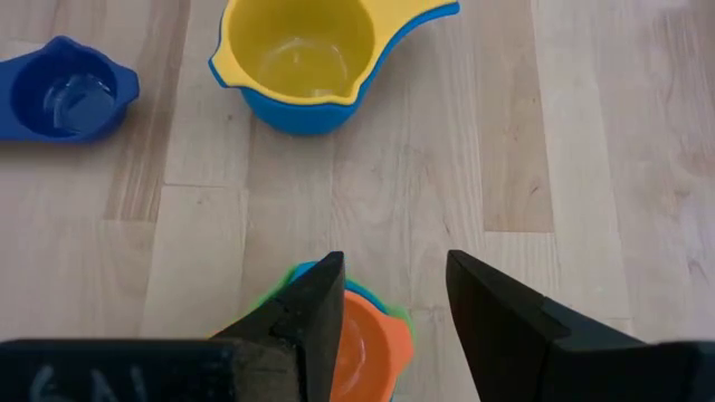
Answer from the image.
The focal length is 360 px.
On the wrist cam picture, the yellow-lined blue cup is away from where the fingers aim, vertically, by 67 mm up.
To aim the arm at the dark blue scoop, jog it 167 mm left and 46 mm up.
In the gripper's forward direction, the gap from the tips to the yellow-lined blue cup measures 140 mm.
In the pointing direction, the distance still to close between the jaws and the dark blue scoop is 105 mm.
